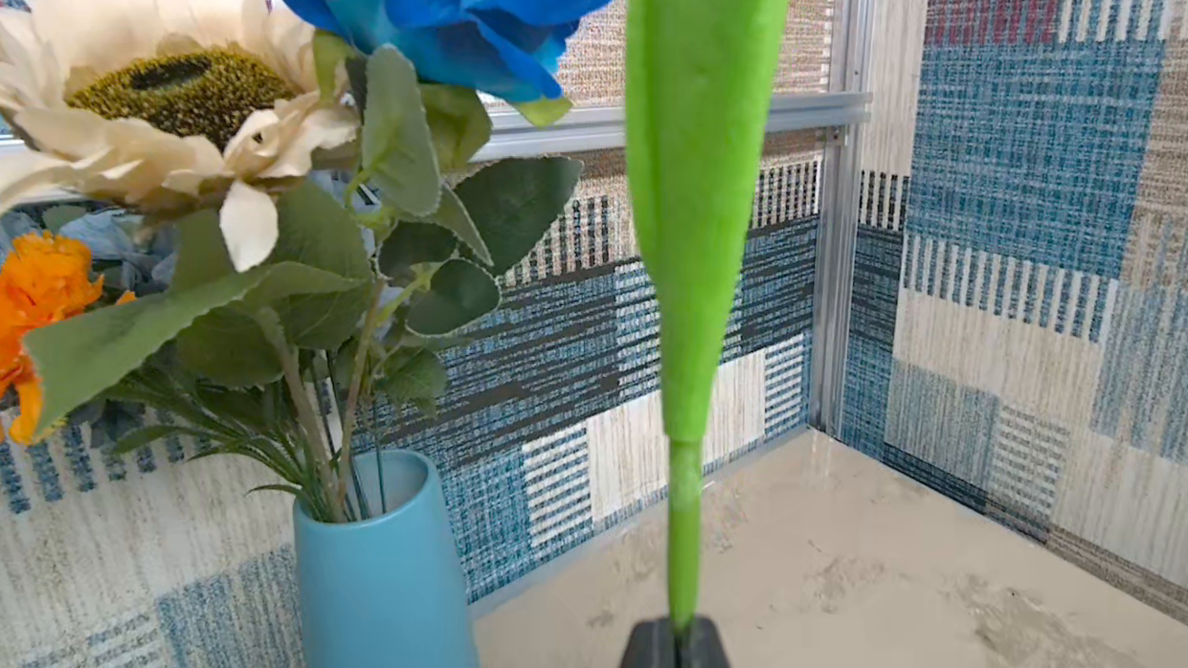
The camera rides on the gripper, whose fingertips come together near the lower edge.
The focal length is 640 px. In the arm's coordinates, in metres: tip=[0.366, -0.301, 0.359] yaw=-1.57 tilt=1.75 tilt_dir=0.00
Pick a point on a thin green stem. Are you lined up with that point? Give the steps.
Thin green stem: pixel (686, 451)
Where the gripper would land if it went straight down: (668, 657)
Error right in the picture ≈ 0.003 m
Error up in the picture ≈ 0.003 m
Picture right, in the arm's axes = (cos(yaw), sin(yaw)) = (cos(-1.57), sin(-1.57)) = (0.001, -1.000)
Picture up, in the arm's axes = (-sin(yaw), cos(yaw)) = (1.000, 0.001)
Move = error right × picture right + error up × picture up = 0.003 × (0.001, -1.000) + 0.003 × (1.000, 0.001) = (0.003, -0.003) m
Target = tip + move = (0.366, -0.301) + (0.003, -0.003) = (0.369, -0.304) m
Distance to move = √(0.003² + (-0.003)²) = 0.004 m
Lined up (within 0.02 m)? 0.004 < 0.02, so yes
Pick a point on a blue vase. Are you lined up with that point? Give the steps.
Blue vase: pixel (387, 634)
Where the gripper would land if it went straight down: (668, 657)
Error right in the picture ≈ -0.147 m
Error up in the picture ≈ 0.197 m
Picture right, in the arm's axes = (cos(yaw), sin(yaw)) = (cos(-1.57), sin(-1.57)) = (0.001, -1.000)
Picture up, in the arm's axes = (-sin(yaw), cos(yaw)) = (1.000, 0.001)
Move = error right × picture right + error up × picture up = -0.147 × (0.001, -1.000) + 0.197 × (1.000, 0.001) = (0.197, 0.147) m
Target = tip + move = (0.366, -0.301) + (0.197, 0.147) = (0.563, -0.154) m
Distance to move = √(0.197² + 0.147²) = 0.246 m
Lined up (within 0.02 m)? 0.246 ≥ 0.02, so no
